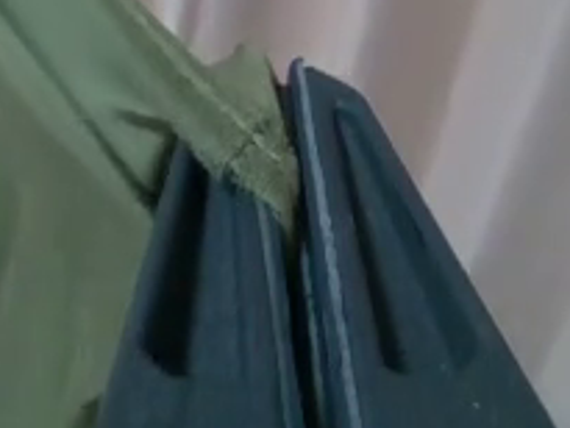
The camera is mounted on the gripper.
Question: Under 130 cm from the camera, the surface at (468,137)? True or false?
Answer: true

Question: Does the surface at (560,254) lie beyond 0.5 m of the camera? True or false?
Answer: true

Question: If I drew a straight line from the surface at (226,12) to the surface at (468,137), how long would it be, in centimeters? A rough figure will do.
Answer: 28 cm

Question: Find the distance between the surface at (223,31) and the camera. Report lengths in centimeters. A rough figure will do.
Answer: 96 cm

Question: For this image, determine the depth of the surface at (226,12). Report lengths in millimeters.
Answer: 942 mm

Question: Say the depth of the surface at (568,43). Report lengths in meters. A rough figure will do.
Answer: 0.80 m

